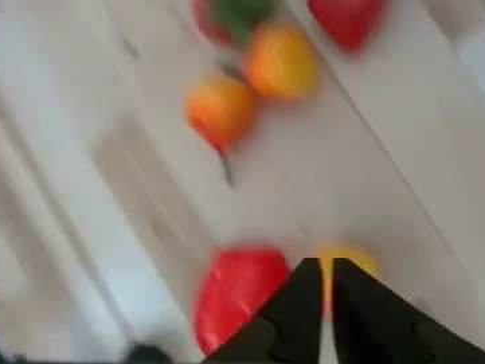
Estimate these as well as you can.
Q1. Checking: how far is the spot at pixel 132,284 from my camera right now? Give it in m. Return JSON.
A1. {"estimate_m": 0.245}

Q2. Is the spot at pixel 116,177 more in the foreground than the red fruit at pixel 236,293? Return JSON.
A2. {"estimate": false}

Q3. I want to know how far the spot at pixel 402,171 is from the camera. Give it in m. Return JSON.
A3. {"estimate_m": 0.179}

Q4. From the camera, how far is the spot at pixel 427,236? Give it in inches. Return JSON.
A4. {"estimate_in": 7.0}

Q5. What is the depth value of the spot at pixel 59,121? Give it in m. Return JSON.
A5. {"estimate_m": 0.257}

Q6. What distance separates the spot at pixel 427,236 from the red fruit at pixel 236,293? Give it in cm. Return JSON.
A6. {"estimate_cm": 8.7}

